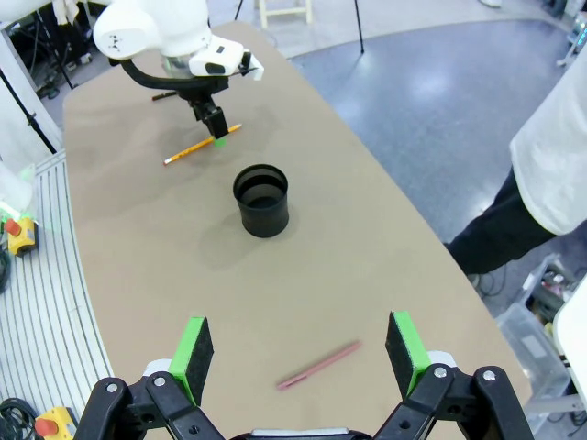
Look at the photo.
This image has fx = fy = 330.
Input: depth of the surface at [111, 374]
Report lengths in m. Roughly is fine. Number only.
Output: 0.57
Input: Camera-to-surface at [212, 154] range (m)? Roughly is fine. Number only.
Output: 0.64
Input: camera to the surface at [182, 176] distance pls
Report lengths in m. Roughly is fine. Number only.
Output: 0.62
